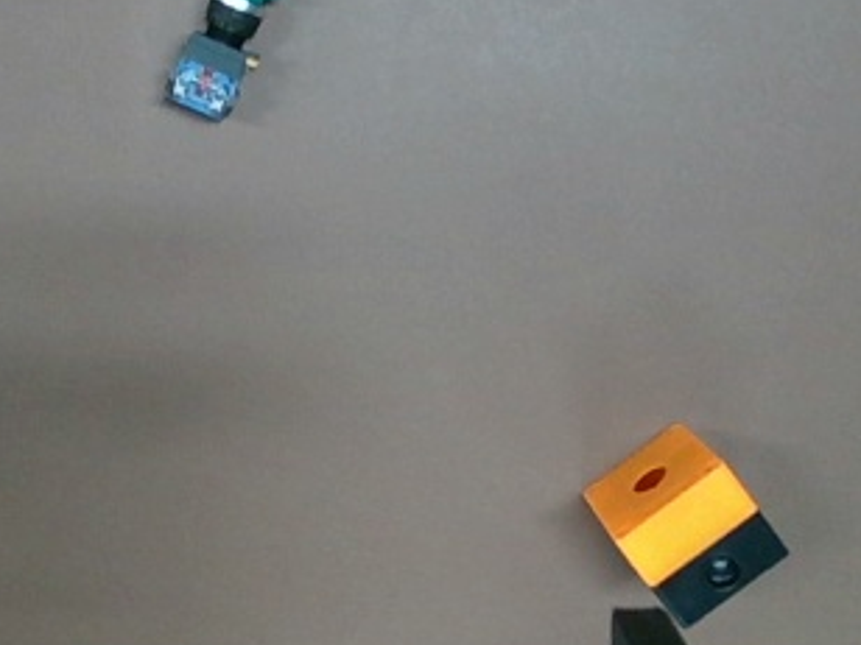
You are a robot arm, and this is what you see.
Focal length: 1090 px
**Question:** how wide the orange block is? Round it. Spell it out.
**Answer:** Seven centimetres

